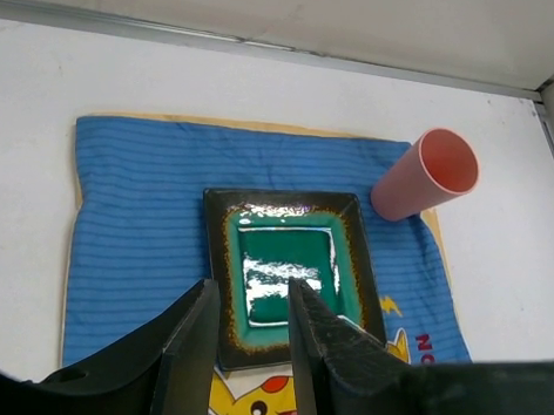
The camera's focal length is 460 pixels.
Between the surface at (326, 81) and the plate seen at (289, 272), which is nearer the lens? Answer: the plate seen at (289, 272)
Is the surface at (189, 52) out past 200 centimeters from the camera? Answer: no
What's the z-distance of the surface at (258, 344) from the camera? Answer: about 49.1 centimeters
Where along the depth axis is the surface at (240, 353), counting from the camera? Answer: about 47.8 centimeters
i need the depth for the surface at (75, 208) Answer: about 49.3 centimeters
